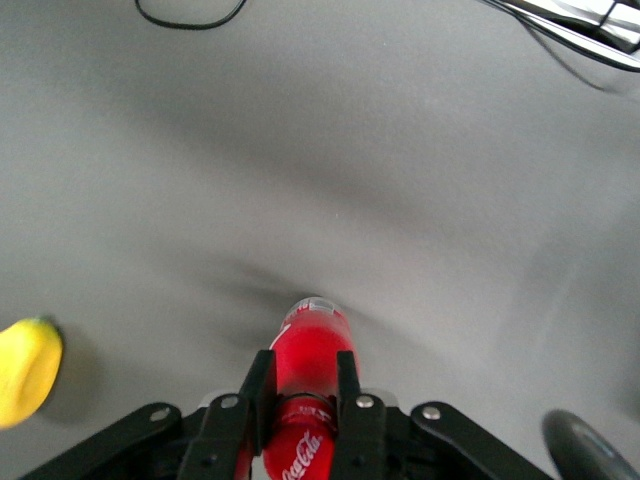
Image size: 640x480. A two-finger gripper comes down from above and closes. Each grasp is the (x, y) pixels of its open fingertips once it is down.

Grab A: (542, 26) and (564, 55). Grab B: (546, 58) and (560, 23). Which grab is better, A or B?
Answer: B

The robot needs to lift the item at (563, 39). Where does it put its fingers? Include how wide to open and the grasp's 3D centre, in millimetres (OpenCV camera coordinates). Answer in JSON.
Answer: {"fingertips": [[540, 64], [575, 20]], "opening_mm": 43, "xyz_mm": [188, -160, 308]}

